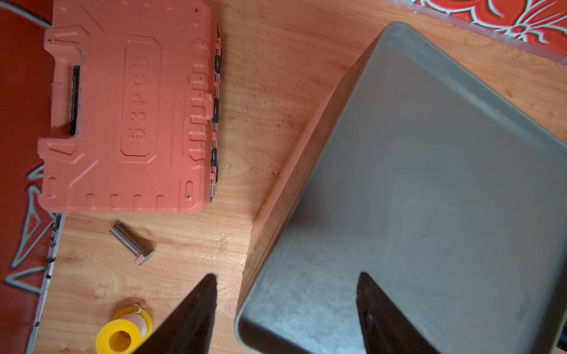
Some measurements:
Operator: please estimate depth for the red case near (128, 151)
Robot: 24.6 cm.
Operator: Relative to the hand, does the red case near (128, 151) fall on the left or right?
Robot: Left.
